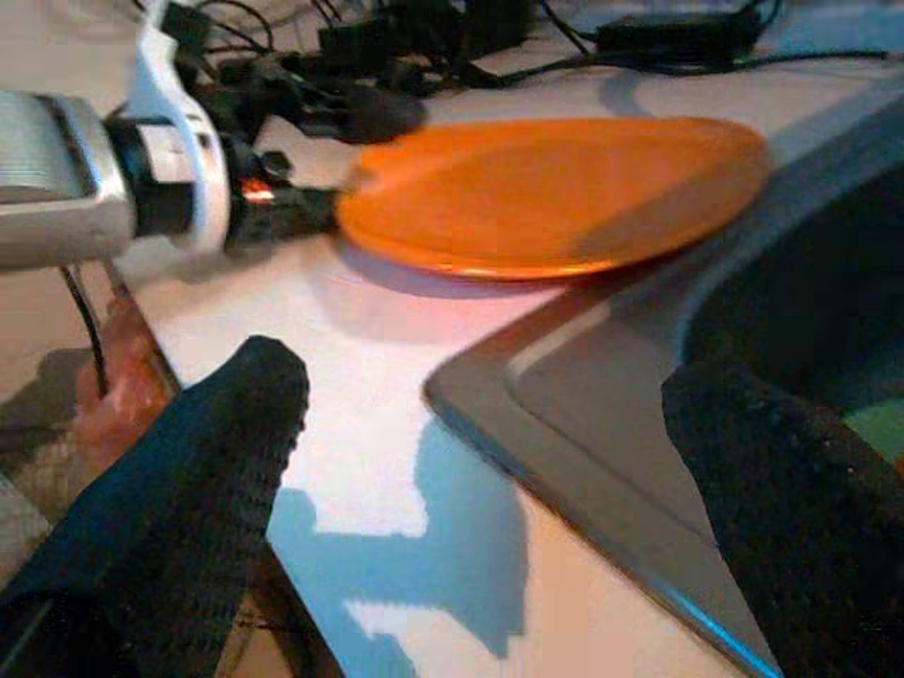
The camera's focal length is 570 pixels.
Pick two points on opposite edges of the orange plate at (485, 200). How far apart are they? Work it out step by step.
Real span: about 21.9 cm
Endpoints: (337, 207), (758, 190)
Span in pixels = sqrt((758 - 337)^2 + (207 - 190)^2) = 421 px
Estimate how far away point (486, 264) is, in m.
0.247
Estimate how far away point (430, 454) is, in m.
0.190
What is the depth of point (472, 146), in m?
0.384
